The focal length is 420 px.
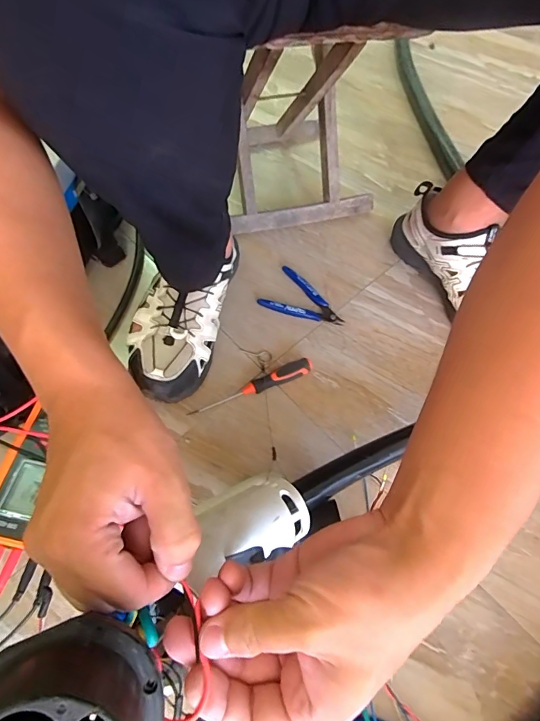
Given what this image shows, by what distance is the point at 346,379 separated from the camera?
1.805 feet

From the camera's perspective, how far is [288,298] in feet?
1.991

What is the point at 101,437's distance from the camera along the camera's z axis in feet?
0.677

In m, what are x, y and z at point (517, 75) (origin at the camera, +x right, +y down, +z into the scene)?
(0.582, -0.670, 0.977)

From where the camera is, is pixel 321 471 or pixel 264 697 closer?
pixel 264 697

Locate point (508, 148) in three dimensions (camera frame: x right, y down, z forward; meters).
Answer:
(0.259, -0.229, 0.450)

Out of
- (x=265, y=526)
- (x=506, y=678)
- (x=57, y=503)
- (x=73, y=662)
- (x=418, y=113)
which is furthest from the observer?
(x=418, y=113)

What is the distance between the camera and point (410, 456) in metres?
0.232

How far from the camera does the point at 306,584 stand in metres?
0.197

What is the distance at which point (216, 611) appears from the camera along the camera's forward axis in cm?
20.2

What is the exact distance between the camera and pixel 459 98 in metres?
0.948

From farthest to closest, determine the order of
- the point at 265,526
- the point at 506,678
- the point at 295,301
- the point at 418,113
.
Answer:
the point at 418,113
the point at 295,301
the point at 506,678
the point at 265,526

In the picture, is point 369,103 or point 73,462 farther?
point 369,103

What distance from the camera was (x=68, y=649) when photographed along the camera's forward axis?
0.165 m

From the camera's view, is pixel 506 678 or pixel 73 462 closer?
pixel 73 462

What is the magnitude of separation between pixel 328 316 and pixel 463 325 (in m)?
0.365

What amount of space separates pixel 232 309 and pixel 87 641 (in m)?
0.463

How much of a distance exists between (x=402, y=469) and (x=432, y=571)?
57mm

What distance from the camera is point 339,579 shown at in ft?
0.625

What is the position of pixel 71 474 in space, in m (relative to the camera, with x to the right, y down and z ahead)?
(-0.095, 0.054, 0.198)

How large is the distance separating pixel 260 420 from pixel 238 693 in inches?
12.62

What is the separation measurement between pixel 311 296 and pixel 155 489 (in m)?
0.448

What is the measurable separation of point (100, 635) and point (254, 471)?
313mm
